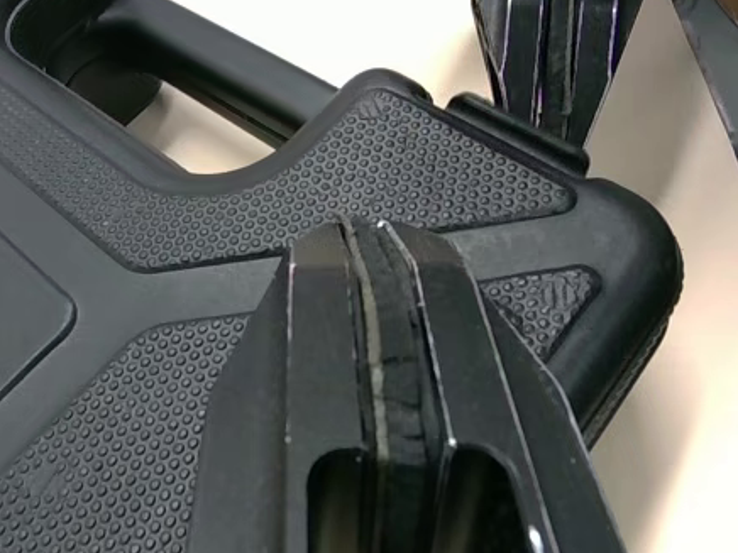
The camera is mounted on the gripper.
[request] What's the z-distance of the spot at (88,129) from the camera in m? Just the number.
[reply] 0.131
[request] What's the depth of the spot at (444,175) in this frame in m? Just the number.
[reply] 0.112
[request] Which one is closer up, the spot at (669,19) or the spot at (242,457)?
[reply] spot at (242,457)
